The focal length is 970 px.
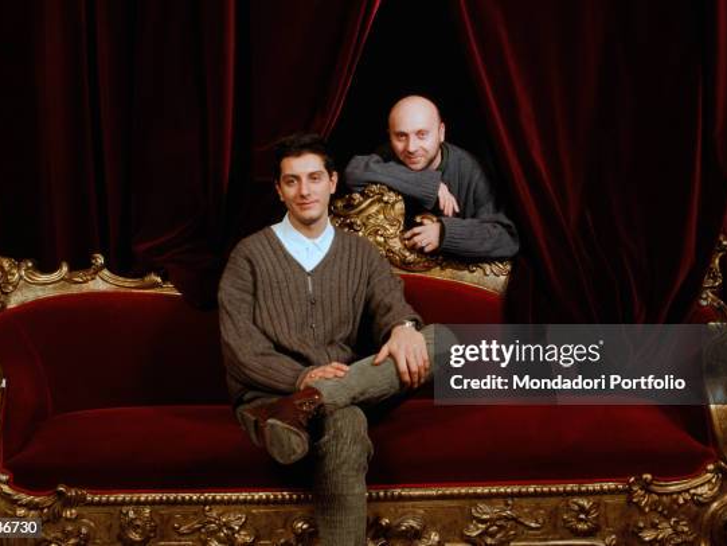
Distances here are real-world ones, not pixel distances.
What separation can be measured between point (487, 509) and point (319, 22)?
143 centimetres

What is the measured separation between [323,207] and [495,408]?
65 centimetres

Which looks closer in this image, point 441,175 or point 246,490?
point 246,490

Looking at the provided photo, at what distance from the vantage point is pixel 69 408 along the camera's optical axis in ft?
8.53

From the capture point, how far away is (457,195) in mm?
2823

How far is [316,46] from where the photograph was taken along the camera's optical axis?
275 cm

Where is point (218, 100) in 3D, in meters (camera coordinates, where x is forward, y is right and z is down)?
(2.71, -0.41, -0.48)

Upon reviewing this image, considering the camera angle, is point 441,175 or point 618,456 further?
point 441,175

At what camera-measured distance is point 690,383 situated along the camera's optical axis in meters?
2.36

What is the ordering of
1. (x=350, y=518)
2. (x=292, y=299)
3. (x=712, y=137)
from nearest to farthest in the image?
(x=350, y=518) → (x=292, y=299) → (x=712, y=137)

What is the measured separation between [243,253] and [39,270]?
2.50 feet

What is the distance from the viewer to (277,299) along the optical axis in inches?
90.0

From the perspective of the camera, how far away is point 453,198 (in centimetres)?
280

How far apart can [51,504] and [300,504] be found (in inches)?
21.1

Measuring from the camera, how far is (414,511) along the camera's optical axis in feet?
6.95

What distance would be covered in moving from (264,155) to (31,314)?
2.48 feet

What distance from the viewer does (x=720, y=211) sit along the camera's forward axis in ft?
8.73

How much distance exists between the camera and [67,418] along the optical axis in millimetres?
2361

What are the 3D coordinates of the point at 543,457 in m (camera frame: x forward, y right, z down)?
(2.15, 0.40, 0.41)

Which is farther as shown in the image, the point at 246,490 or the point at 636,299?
the point at 636,299

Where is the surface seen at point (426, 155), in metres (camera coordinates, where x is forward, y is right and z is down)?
(2.77, 0.18, -0.34)

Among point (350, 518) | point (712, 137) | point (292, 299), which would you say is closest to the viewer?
point (350, 518)

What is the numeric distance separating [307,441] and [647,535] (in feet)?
2.73
